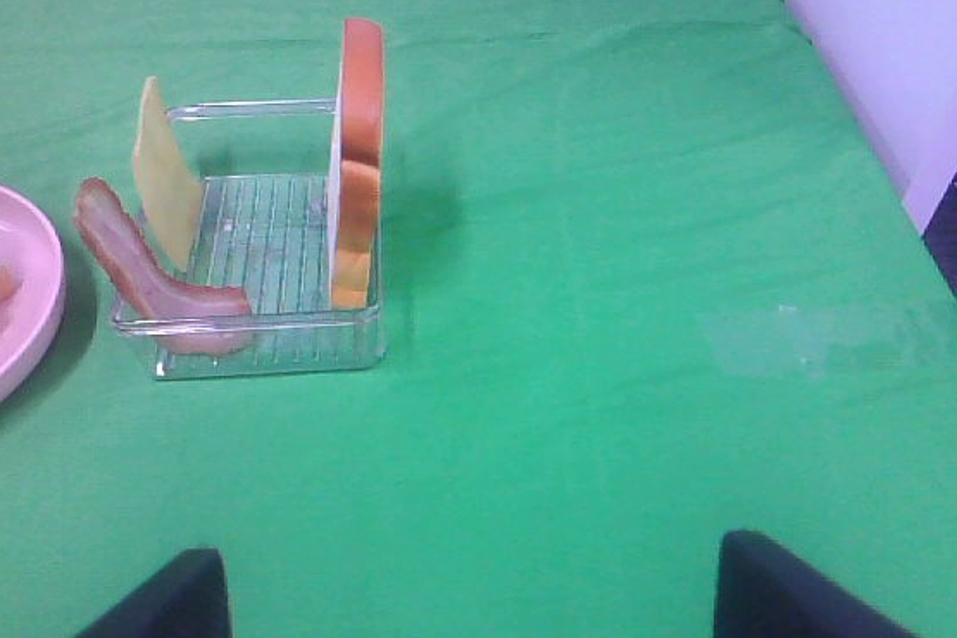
the cheese slice near column 169, row 190 offset from the jaw tips along pointing direction = 41.4 cm
required lateral move for the bacon strip near column 154, row 293 = left
camera range to the bacon strip near column 154, row 293 = 45.4 cm
L/R offset from the fingertips to the cheese slice near column 169, row 190 = left: 16.2 cm
